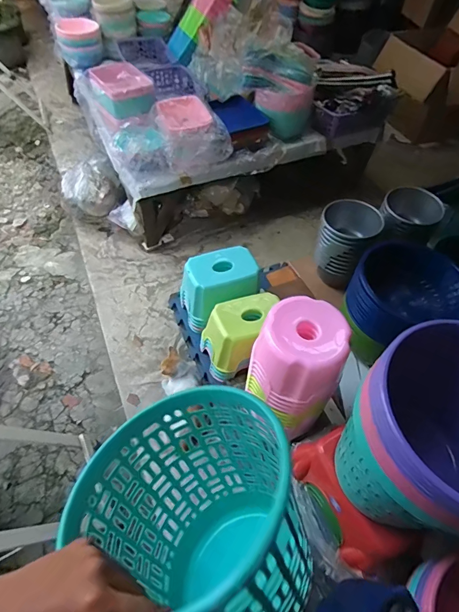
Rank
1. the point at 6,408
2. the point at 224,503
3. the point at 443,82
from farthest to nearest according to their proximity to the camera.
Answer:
the point at 443,82 > the point at 6,408 > the point at 224,503

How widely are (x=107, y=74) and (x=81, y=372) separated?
4.627 ft

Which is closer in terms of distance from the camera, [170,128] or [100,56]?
[170,128]

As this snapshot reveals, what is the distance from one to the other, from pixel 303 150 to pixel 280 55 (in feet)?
1.528

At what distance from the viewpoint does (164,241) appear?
6.835 feet

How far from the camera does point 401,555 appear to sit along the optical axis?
716 millimetres

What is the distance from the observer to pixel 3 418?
1.494 meters

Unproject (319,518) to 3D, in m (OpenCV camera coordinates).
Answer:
(0.193, 0.454, 0.797)

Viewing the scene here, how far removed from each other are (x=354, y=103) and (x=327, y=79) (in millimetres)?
177

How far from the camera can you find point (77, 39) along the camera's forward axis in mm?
2126

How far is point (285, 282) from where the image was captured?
137.7 centimetres

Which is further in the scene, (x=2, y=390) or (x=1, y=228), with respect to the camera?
(x=1, y=228)

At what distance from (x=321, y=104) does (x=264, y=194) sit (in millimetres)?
550

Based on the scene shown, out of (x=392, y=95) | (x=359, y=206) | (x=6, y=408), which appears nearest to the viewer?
(x=359, y=206)

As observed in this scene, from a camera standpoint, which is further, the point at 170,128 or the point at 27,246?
the point at 27,246

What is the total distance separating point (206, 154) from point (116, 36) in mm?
1210

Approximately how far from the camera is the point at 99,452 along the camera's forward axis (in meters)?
0.465

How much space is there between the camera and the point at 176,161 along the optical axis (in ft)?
5.362

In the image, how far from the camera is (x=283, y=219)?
2.196m

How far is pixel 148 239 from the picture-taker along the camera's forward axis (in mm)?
2014

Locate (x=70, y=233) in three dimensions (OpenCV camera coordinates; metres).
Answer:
(-0.916, -0.419, 2.154)

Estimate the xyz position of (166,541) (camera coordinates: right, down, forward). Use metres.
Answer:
(-0.089, 0.333, 0.527)

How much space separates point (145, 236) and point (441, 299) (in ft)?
4.738
